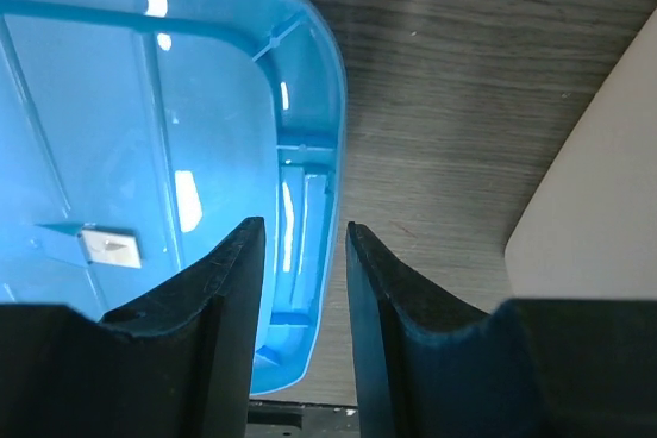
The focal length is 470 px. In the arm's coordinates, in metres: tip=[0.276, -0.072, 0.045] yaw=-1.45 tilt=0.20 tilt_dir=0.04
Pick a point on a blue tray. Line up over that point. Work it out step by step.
Blue tray: at (146, 93)
Where the gripper would land: (302, 176)
Offset right in the image ~ -0.048 m
Offset up in the image ~ 0.034 m
Image right, in the arm's axes = (cos(yaw), sin(yaw)) = (cos(-1.45), sin(-1.45)) = (0.121, -0.993)
Image up, in the arm's axes = (-sin(yaw), cos(yaw)) = (0.993, 0.121)
Move = offset right * image right + offset up * image up = -0.048 * (0.121, -0.993) + 0.034 * (0.993, 0.121) = (0.028, 0.052) m
New position = tip + move = (0.276, -0.072) + (0.028, 0.052) = (0.304, -0.020) m
Length of the move = sqrt(0.028**2 + 0.052**2) = 0.059 m
Already lined up (within 0.02 m)? 0.059 >= 0.02, so no
